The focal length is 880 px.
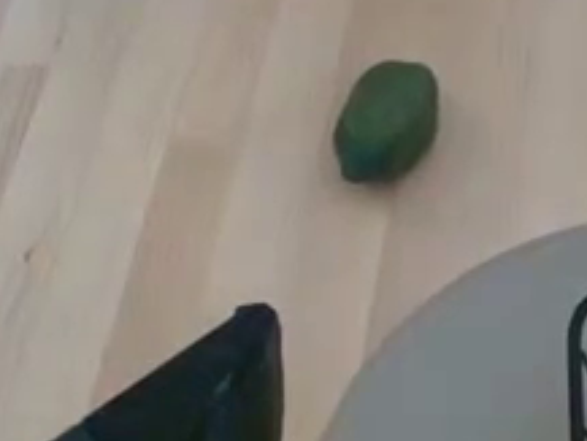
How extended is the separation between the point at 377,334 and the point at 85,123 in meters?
0.23

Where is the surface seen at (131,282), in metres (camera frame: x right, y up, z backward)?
(-0.088, -0.034, -0.503)

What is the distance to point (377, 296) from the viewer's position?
466 mm

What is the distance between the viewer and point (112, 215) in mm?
525

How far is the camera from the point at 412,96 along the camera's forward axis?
0.47m

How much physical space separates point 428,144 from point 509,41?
0.09m

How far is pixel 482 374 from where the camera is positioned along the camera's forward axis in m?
0.43

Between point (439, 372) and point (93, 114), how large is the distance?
0.27 m

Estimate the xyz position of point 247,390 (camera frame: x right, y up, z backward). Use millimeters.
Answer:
(-4, -16, -85)

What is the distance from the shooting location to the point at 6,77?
0.59 metres

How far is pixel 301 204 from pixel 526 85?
14.7 centimetres

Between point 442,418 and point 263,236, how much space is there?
0.467 ft

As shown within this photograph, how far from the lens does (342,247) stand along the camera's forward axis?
1.580 ft

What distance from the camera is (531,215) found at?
18.28 inches

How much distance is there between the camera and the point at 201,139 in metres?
0.53

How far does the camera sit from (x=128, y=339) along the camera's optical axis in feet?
1.60

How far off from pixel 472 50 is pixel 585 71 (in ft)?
0.23

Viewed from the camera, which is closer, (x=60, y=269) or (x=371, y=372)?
(x=371, y=372)

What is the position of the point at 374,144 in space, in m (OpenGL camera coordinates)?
(0.045, 0.040, -0.465)
